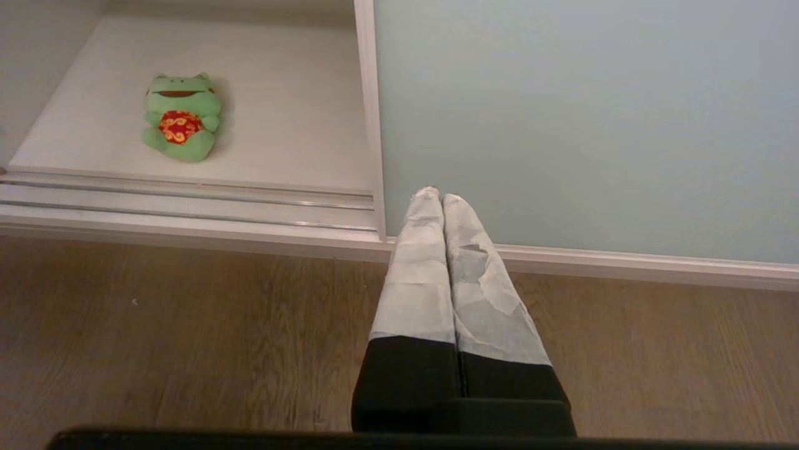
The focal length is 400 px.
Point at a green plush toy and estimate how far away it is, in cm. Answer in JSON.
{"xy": [184, 104], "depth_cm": 70.8}
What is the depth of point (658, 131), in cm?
41.7
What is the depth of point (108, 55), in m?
0.851
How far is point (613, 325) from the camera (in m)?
0.708
